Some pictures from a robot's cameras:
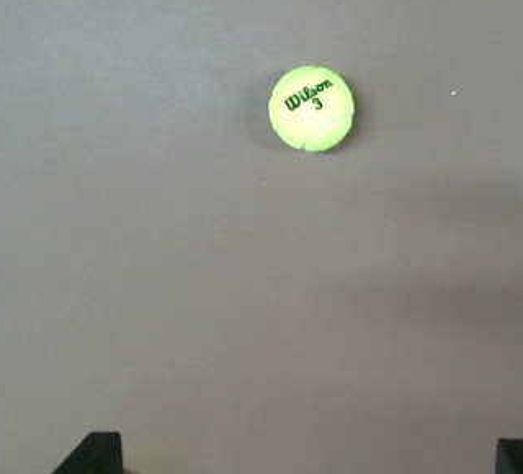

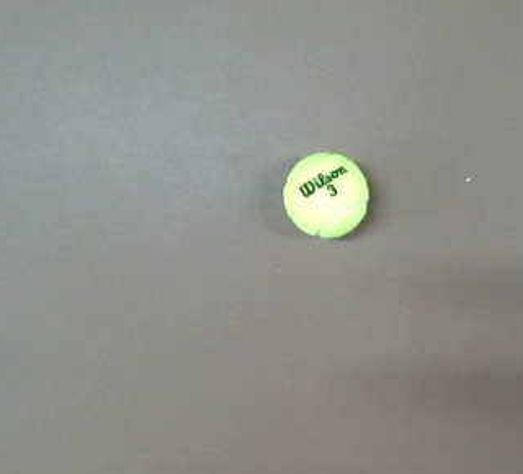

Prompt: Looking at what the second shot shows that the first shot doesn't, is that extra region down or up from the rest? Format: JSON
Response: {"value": "up"}

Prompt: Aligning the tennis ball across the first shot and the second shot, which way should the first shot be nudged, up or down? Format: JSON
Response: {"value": "down"}

